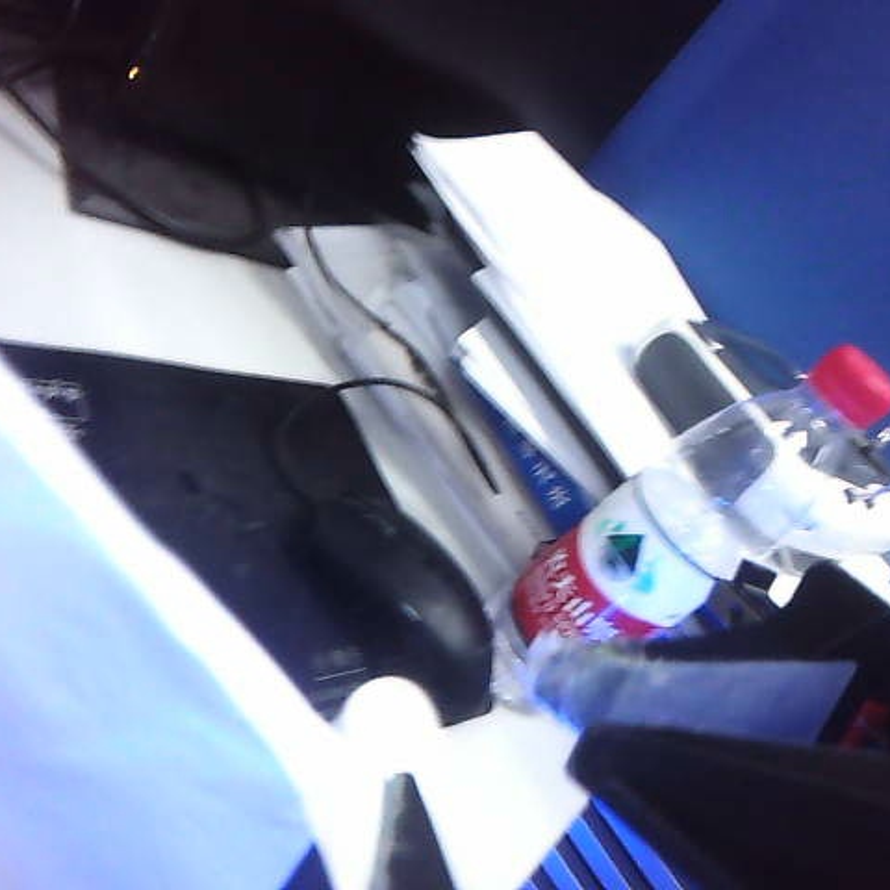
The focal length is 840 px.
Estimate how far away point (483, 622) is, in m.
0.39
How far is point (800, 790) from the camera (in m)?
0.14
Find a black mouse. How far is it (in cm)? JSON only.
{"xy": [397, 592], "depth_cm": 37.0}
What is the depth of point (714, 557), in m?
0.36
